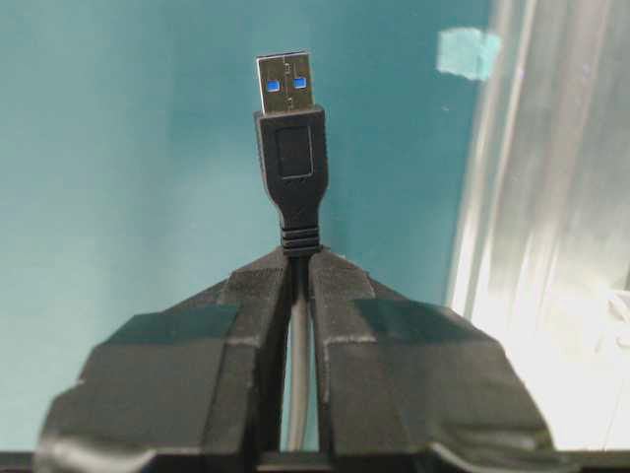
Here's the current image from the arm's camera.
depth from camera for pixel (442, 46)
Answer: Roughly 7.0 inches.
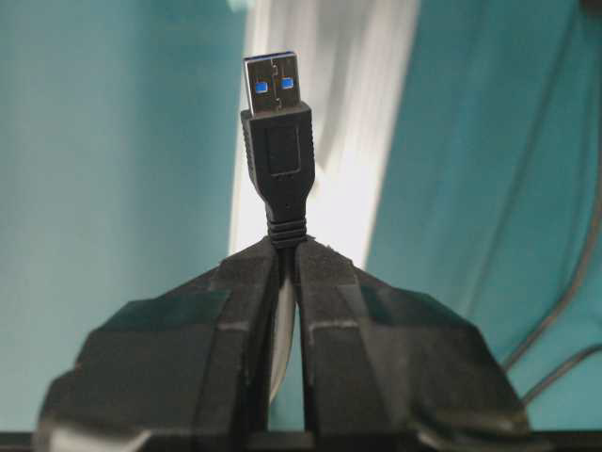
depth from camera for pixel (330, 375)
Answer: Roughly 2.9 inches.
